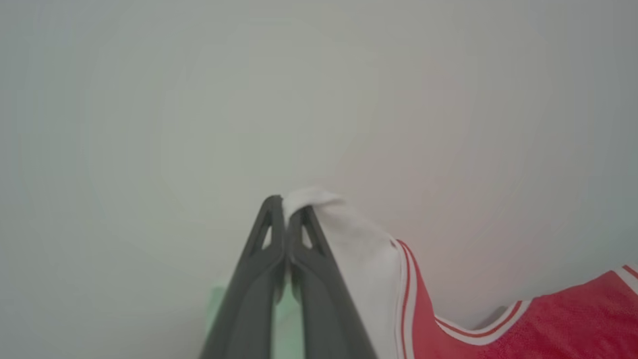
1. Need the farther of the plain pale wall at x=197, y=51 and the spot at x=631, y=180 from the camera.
the spot at x=631, y=180
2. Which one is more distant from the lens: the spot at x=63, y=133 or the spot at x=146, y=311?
the spot at x=146, y=311
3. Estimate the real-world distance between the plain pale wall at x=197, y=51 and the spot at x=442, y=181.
0.206 m
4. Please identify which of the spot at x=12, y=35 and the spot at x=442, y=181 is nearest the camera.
the spot at x=12, y=35
